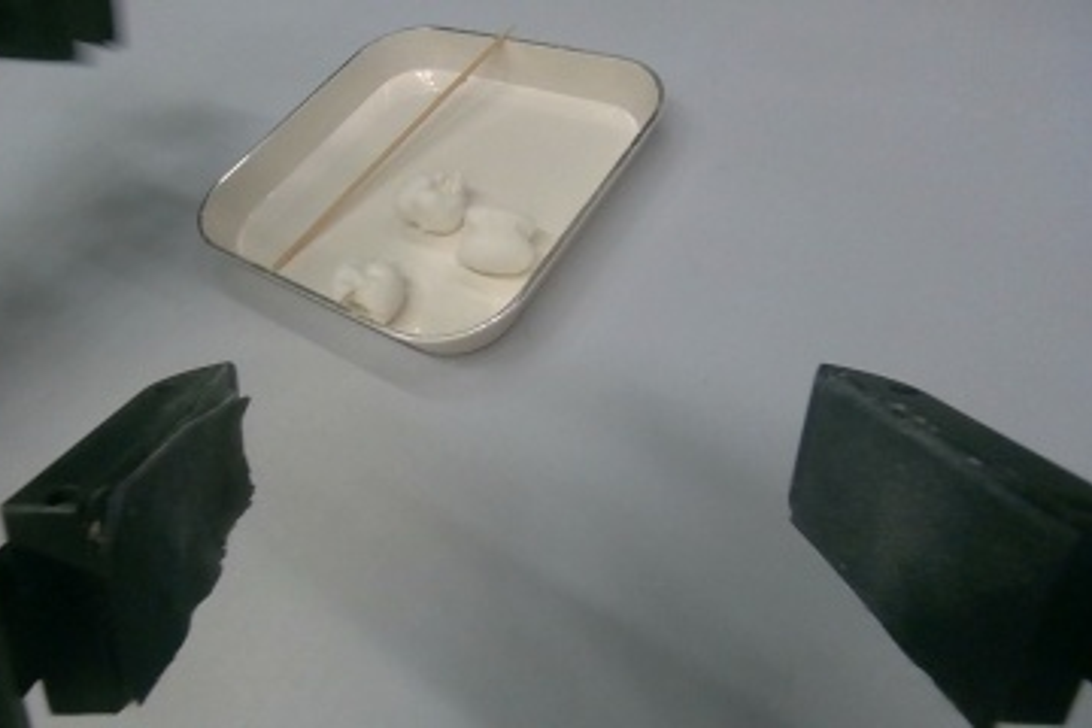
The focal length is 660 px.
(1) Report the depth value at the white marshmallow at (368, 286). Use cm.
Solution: About 22.7 centimeters.
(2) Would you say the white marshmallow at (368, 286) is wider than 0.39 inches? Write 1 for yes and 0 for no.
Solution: 1
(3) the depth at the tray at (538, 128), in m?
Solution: About 0.273 meters.
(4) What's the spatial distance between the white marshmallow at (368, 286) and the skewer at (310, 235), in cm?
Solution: About 5.5 centimeters.
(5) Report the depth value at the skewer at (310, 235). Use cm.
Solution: About 26.6 centimeters.
